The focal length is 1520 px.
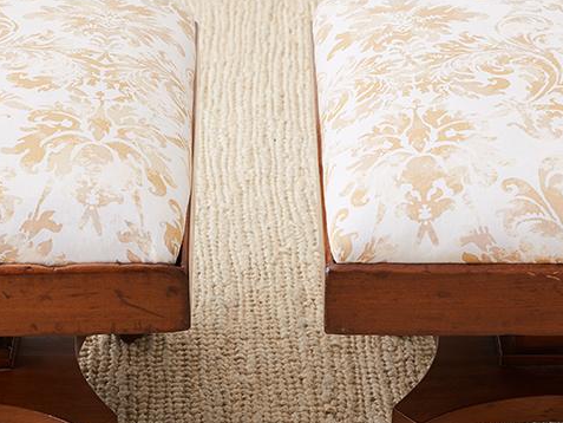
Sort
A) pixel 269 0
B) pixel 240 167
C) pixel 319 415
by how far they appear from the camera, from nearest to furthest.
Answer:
pixel 319 415
pixel 240 167
pixel 269 0

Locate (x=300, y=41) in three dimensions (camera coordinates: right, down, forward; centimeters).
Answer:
(2, -22, 200)

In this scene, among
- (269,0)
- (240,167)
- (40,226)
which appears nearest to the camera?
(40,226)

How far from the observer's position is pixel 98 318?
1102mm

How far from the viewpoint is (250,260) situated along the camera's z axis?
1.59 m

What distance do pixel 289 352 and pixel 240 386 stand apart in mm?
69

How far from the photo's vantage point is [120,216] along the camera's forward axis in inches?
42.5

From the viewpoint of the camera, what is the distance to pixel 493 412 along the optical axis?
1.26m

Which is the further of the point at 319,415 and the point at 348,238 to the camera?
the point at 319,415

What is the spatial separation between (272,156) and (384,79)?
0.58 m

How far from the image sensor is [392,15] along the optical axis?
1299 mm

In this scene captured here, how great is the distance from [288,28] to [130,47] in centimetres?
81

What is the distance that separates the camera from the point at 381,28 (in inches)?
50.3

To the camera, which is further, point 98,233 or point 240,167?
point 240,167

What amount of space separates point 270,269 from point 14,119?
501 millimetres

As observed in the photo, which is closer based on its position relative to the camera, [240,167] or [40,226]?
[40,226]

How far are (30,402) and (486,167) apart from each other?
427 millimetres

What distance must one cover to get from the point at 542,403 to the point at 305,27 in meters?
0.90

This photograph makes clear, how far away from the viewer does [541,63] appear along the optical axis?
1196 millimetres

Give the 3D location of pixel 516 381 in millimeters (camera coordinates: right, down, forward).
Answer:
(196, 141, 1270)

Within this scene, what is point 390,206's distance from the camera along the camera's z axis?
1078 mm

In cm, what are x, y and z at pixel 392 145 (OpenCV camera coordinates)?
(8, -5, 112)

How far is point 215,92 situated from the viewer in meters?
1.90
